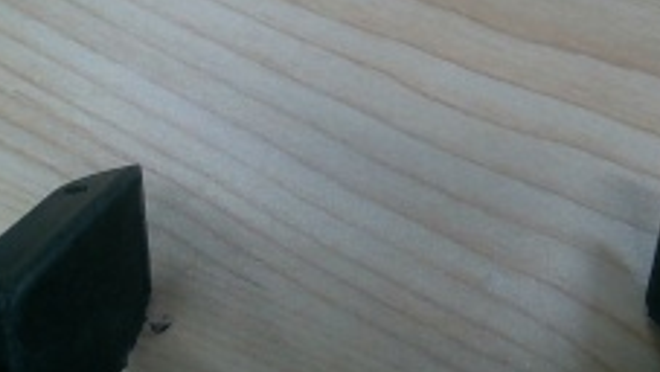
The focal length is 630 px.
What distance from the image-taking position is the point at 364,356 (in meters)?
0.10

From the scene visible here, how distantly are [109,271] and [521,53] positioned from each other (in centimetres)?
8.8

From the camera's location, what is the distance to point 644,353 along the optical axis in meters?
0.10

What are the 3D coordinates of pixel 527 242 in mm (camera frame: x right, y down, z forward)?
(34, 10, 107)

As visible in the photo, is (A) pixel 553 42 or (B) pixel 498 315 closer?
(B) pixel 498 315

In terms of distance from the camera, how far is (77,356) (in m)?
0.07

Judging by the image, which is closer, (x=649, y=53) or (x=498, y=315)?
(x=498, y=315)

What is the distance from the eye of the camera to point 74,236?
0.235ft

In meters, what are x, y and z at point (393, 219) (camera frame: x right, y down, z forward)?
(0.011, 0.006, 0.109)

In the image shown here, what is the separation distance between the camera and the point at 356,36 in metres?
0.13

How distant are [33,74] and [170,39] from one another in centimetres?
2.7

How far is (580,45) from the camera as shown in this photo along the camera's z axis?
125mm

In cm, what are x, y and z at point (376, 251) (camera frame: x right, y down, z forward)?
(0.8, 1.1, 10.7)

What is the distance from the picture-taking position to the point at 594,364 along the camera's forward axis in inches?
3.86

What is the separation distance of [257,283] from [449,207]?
0.116 ft

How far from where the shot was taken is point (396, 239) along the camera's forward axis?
10.8 centimetres

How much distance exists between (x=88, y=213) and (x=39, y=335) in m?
0.02

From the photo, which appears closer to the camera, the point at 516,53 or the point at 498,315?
the point at 498,315

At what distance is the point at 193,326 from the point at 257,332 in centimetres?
1.0

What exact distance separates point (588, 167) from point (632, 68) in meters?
0.03

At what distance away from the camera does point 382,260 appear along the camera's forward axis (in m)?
0.11
